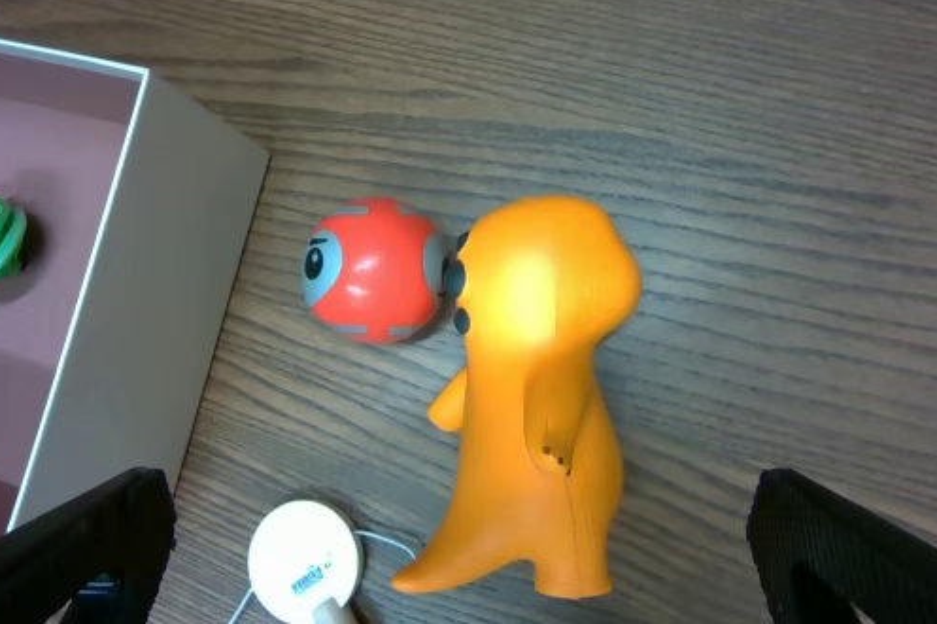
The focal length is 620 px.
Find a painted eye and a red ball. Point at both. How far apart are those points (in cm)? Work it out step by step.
Painted eye: pixel (325, 252), depth: about 22.8 cm
Red ball: pixel (374, 252), depth: about 22.6 cm
Difference across the image: about 1.9 cm
Depth difference = 22.8 - 22.6 = 0.2 cm
Straight-line distance = sqrt(difference across the image^2 + depth difference^2) = sqrt(1.9^2 + 0.2^2) = 1.9 cm
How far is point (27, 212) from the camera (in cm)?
31.6
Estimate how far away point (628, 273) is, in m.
0.21
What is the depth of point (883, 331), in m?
0.24
